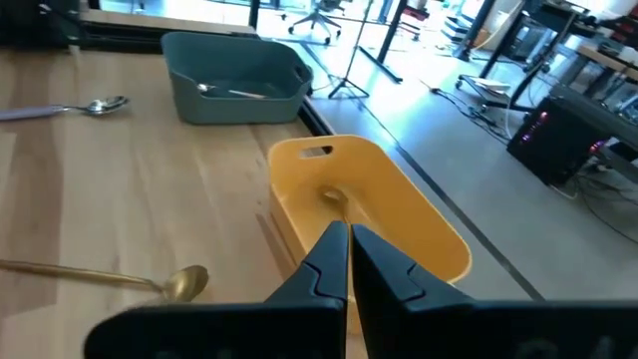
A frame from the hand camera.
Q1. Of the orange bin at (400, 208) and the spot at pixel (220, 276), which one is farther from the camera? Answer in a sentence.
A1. Comparing the orange bin at (400, 208) and the spot at pixel (220, 276), the more distant object is the orange bin at (400, 208).

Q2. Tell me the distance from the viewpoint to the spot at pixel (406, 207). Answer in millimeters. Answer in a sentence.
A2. The depth of the spot at pixel (406, 207) is 365 mm.

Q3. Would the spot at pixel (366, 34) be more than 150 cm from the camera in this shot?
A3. yep

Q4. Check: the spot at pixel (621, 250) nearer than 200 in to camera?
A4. yep

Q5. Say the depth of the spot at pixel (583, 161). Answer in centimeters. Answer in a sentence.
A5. The distance between the lens and the spot at pixel (583, 161) is 227.6 cm.

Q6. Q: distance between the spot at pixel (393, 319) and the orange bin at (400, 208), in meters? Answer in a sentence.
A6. The actual distance between the spot at pixel (393, 319) and the orange bin at (400, 208) is close to 0.320 m.

